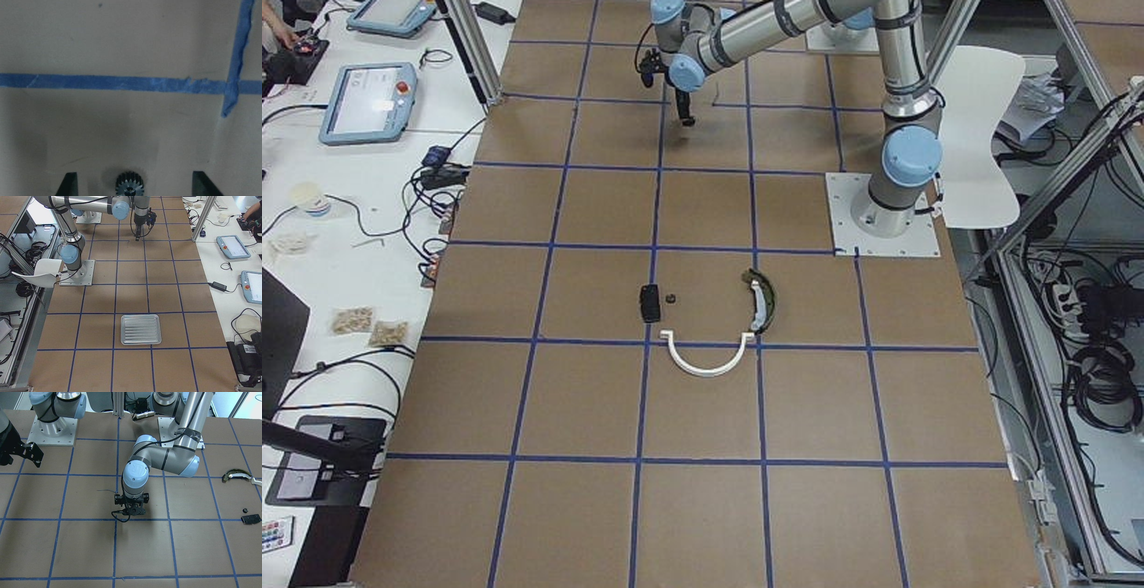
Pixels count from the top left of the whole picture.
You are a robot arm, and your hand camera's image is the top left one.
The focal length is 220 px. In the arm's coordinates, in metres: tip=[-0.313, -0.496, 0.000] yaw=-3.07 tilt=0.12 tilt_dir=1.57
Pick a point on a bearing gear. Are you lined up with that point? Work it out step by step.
Bearing gear: at (129, 188)
Spot straight below the gripper: (133, 172)
Offset right in the picture: about -0.003 m
Offset up in the picture: about -0.012 m
Picture right, in the arm's axes = (cos(yaw), sin(yaw)) = (cos(-3.07), sin(-3.07)) = (-0.997, -0.072)
Picture up, in the arm's axes = (-sin(yaw), cos(yaw)) = (0.072, -0.997)
Move = offset right * picture right + offset up * picture up = -0.003 * (-0.997, -0.072) + (-0.012) * (0.072, -0.997) = (0.002, 0.012) m
Target = tip + move = (-0.313, -0.496) + (0.002, 0.012) = (-0.311, -0.484) m
Length of the move = sqrt(0.002^2 + 0.012^2) = 0.012 m
Lined up (within 0.02 m)? 0.012 < 0.02, so yes
